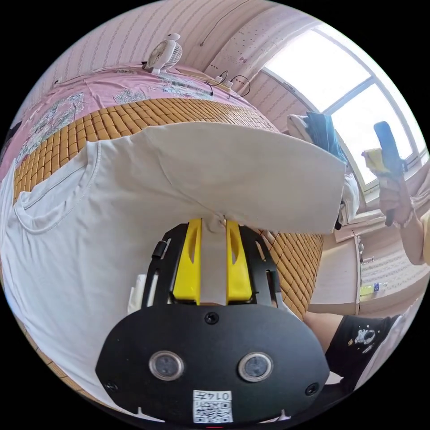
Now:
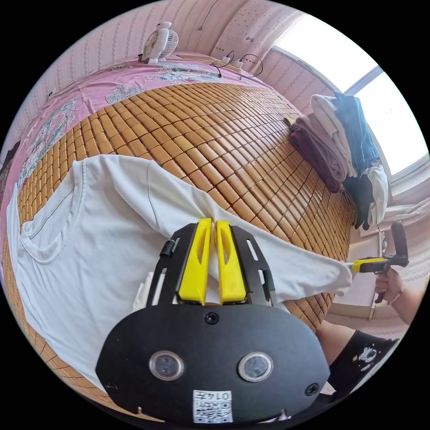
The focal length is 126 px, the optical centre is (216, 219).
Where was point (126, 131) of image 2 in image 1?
[135, 129]
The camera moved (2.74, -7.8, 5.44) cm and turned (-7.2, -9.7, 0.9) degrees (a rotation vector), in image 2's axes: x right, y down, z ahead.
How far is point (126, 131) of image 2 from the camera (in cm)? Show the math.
Same point in image 1: (135, 129)
Lens distortion: too large to triangulate
Estimated depth ≈ 22.5 cm
